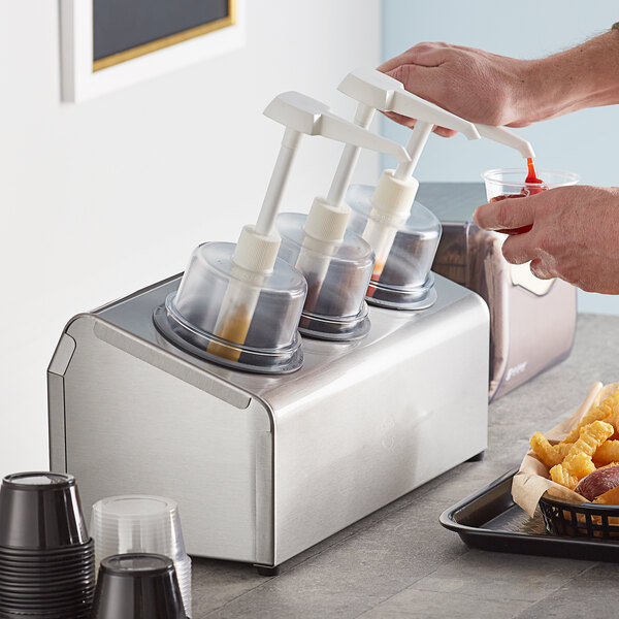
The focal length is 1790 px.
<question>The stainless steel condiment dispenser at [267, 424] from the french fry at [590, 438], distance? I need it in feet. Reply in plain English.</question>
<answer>That's roughly 1.0 feet.</answer>
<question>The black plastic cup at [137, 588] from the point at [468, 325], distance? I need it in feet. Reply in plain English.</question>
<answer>That's roughly 2.1 feet.</answer>
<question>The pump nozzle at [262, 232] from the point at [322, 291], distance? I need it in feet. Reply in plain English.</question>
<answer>That's roughly 0.4 feet.</answer>
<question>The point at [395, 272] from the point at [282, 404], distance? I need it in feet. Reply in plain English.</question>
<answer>That's roughly 1.0 feet.</answer>
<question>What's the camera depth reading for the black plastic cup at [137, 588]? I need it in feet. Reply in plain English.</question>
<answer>It's 4.4 feet away.</answer>
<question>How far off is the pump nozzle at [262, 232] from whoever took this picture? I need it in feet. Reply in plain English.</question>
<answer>Maybe 5.3 feet.</answer>
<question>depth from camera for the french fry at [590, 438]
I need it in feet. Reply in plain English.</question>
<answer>Depth: 5.5 feet.</answer>
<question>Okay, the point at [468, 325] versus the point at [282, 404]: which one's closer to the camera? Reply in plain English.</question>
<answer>The point at [282, 404] is closest.</answer>
